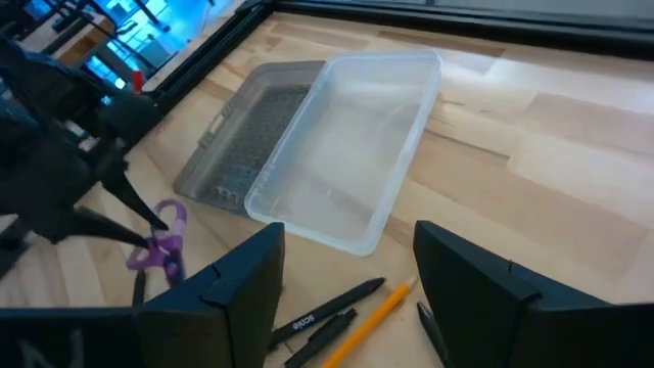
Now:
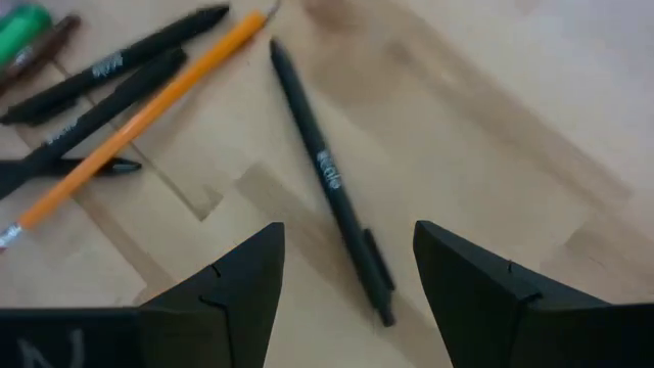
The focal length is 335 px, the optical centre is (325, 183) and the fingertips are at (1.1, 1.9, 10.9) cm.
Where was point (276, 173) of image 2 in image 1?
out of view
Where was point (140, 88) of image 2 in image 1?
[326, 338]
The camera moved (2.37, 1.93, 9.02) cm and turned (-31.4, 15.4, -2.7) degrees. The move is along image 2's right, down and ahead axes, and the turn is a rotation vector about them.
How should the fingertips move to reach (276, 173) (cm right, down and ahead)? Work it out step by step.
Match in image 1: out of view, so can't triangulate
Estimated depth ≈ 16.6 cm
Right of the camera = (x − centre x) × depth / focal length = (276 − 325) × 16.6 / 335 = -2.4 cm
Down from the camera = (y − centre y) × depth / focal length = (173 − 183) × 16.6 / 335 = -0.5 cm
Offset = (right, down, depth) − fingertips = (-2.4, -0.5, 16.6) − (1.1, 1.9, 10.9) = (-3.5, -2.4, 5.7) cm
Would closing now pinch that exact spot? no
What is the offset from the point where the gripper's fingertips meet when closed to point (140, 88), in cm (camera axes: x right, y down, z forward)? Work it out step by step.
Match in image 1: (326, 338)
Lens distortion: small
Without the rotation = (326, 338) rotated by (31.4, -15.4, 2.7) degrees = (233, 143)
Shift in x = 233 − 140 = 93 px
Pixels from centre = 233 − 325 = -92 px
Depth = (focal length × move right − pixels from centre × move ahead) / shift = (335 × 2.37 − (-92) × 9.02) / 93 = (793.95 − (-829.84)) / 93 = 1623.79 / 93 = 17.5 cm
Right of the camera = (x − centre x) × depth / focal length = (140 − 325) × 17.5 / 335 = -9.7 cm
Down from the camera = (y − centre y) × depth / focal length = (88 − 183) × 17.5 / 335 = -5.0 cm
Offset = (right, down, depth) − fingertips = (-9.7, -5.0, 17.5) − (1.1, 1.9, 10.9) = (-10.8, -6.9, 6.6) cm
Would closing now pinch that exact spot? no
